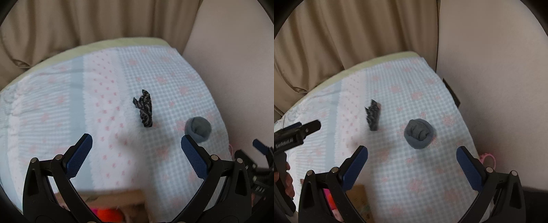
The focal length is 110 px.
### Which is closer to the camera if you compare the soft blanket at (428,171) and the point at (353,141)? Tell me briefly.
The soft blanket at (428,171), it seems.

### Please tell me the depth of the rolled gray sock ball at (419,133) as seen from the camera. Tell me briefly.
That's 29.3 cm.

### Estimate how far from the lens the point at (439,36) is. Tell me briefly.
I'd say 52.4 cm.

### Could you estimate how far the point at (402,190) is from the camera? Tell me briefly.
It's 26.7 cm away.

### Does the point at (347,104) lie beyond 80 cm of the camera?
No.

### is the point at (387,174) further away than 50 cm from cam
No.

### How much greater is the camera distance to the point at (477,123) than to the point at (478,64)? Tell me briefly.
About 13.9 cm further away.

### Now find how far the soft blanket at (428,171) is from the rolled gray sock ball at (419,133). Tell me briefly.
~12.6 cm

